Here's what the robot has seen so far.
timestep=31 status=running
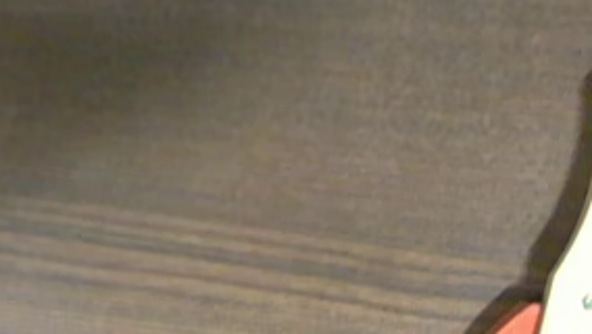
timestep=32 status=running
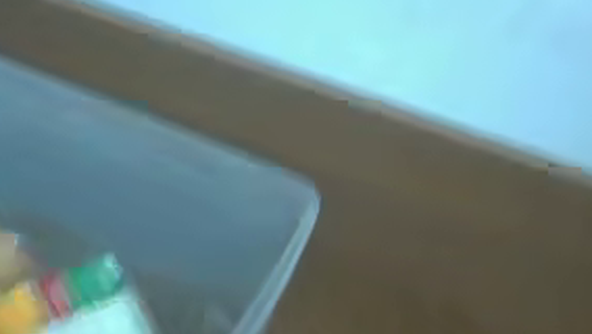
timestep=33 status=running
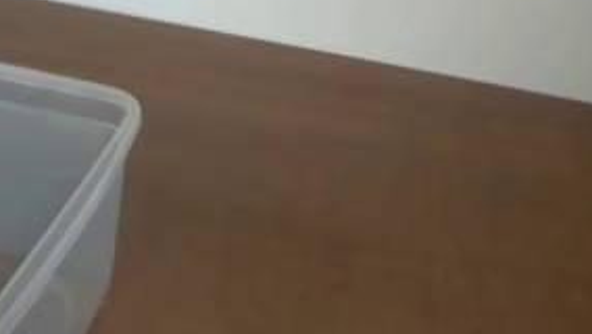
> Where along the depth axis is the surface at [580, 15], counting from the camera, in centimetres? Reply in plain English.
The distance from the camera to the surface at [580, 15] is 59.3 cm.
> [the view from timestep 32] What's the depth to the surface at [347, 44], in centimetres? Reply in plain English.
Looking through the camera, the surface at [347, 44] is about 66.7 cm away.
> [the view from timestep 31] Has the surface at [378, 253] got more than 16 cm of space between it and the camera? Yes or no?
Yes
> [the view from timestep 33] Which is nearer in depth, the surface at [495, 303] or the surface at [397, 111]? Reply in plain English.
Of the surface at [495, 303] and the surface at [397, 111], the one in front from the camera's view is the surface at [495, 303].
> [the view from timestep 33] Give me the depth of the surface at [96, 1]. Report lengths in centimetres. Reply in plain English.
The distance from the camera to the surface at [96, 1] comes out to 62.3 cm.
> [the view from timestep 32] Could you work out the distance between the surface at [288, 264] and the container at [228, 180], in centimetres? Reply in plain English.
The container at [228, 180] lies at a distance from the surface at [288, 264] of about 7.5 cm.
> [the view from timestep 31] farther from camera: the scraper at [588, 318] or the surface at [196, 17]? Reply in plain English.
Of the pair the scraper at [588, 318] and the surface at [196, 17], the one farther out is the surface at [196, 17].
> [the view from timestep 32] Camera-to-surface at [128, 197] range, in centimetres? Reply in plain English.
Relative to the camera, the surface at [128, 197] sits at a depth of 40.3 cm.
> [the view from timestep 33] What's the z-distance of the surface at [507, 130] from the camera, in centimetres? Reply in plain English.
The z-distance from the camera to the surface at [507, 130] is 55.5 cm.
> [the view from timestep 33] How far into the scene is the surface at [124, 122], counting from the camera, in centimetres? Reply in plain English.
The camera sees the surface at [124, 122] at a depth of 28.4 cm.
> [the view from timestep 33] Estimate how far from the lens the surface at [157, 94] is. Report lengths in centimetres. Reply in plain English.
The distance from the camera to the surface at [157, 94] comes out to 51.3 cm.
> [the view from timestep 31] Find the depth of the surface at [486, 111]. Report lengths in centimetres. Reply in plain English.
The z-distance from the camera to the surface at [486, 111] is 32.1 cm.
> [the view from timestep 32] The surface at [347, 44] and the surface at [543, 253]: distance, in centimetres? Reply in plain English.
The 3D distance between the surface at [347, 44] and the surface at [543, 253] comes to 27.7 cm.
